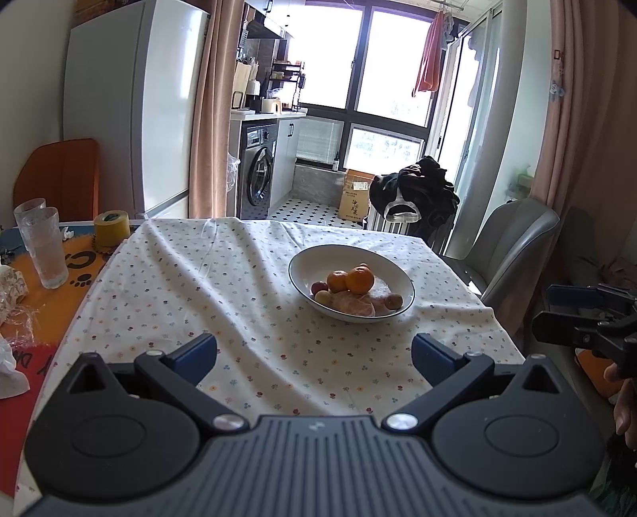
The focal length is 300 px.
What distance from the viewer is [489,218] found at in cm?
126.1

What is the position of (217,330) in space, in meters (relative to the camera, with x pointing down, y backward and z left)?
(0.086, -0.370, 0.128)

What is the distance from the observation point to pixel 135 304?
377mm

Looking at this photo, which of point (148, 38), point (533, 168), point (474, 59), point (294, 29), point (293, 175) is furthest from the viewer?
point (293, 175)

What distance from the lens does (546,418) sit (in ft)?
0.153

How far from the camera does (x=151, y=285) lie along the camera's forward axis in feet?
1.372

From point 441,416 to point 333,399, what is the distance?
0.278m

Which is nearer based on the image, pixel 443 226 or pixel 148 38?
pixel 148 38

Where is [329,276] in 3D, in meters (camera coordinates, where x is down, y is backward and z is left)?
(0.017, -0.469, -0.023)

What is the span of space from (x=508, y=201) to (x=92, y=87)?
1938 mm

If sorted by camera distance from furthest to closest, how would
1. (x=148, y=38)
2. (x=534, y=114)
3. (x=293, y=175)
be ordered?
(x=293, y=175) → (x=534, y=114) → (x=148, y=38)

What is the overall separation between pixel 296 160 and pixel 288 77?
880 millimetres

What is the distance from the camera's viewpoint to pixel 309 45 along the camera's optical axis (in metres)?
2.404

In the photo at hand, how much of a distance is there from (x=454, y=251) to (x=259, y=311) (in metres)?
1.345

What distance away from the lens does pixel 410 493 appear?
1.52 inches

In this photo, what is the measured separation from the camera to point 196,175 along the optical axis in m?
1.241

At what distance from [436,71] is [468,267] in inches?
58.18

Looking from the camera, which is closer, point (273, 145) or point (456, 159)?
point (456, 159)

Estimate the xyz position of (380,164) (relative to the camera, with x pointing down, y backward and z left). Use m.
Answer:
(-1.035, -2.864, -0.673)

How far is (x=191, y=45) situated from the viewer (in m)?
0.879

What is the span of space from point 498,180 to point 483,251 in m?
0.373

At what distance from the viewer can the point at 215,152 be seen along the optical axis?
1.282 m

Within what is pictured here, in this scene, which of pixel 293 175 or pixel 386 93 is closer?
pixel 386 93
